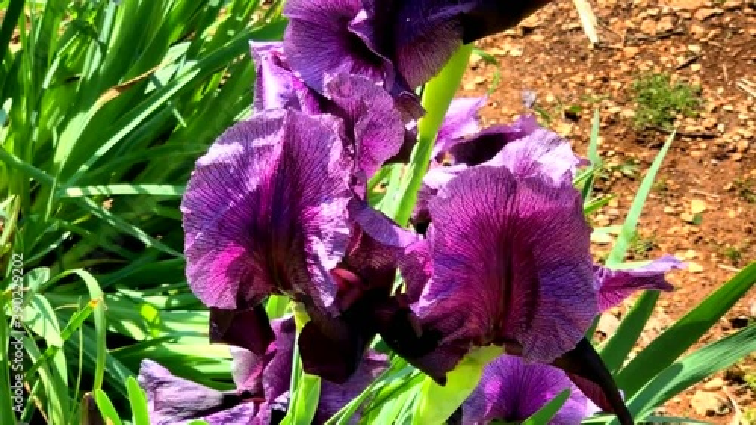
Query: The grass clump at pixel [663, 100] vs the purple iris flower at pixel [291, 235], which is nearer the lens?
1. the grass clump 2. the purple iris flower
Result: 2
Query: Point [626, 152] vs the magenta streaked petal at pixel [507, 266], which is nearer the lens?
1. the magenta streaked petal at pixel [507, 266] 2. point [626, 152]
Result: 1
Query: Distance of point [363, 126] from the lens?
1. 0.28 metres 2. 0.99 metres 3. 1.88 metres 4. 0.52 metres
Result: 4
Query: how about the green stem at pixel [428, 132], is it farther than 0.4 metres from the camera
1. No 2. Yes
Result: 2
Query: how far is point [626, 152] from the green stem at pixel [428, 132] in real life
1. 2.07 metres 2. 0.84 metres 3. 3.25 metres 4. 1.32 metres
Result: 2
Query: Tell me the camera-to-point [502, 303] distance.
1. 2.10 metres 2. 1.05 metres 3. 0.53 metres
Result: 3
